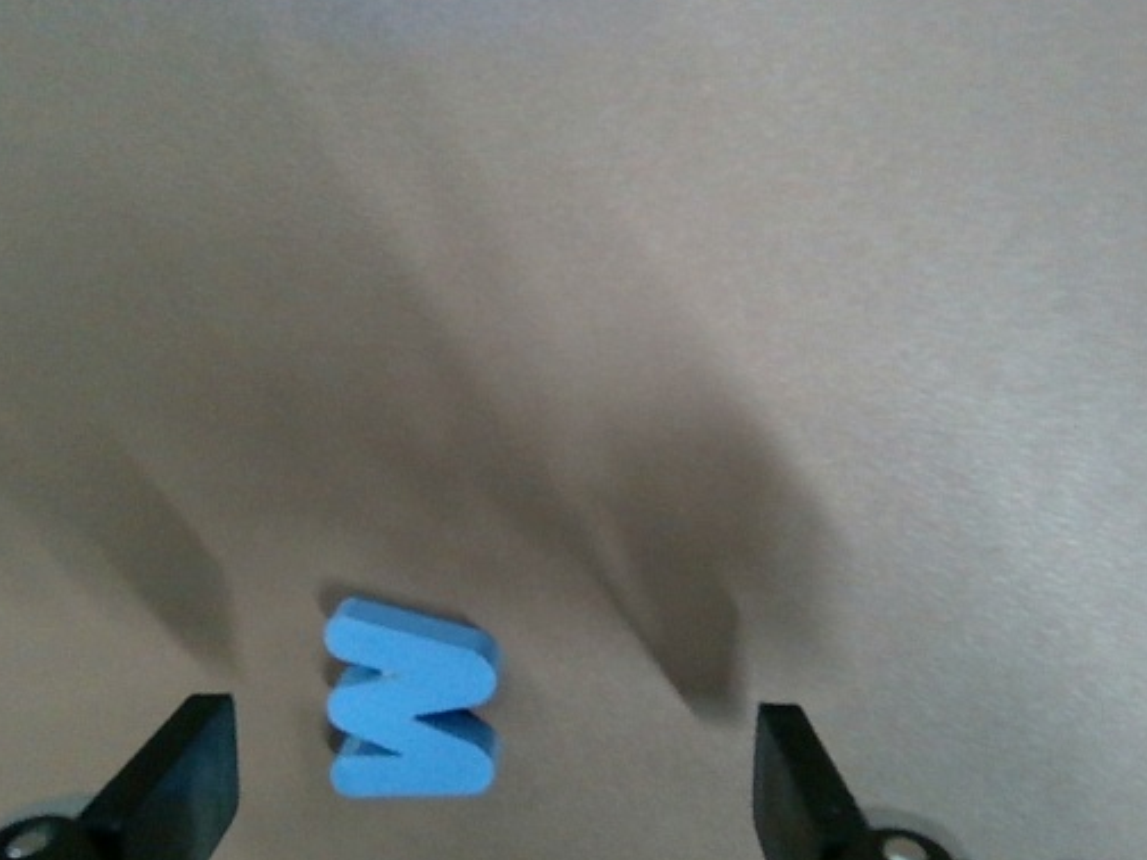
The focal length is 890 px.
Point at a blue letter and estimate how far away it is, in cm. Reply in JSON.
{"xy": [413, 681], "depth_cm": 16.0}
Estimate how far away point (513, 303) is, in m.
0.144
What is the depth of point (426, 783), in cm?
16.6
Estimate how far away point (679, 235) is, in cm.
13.8
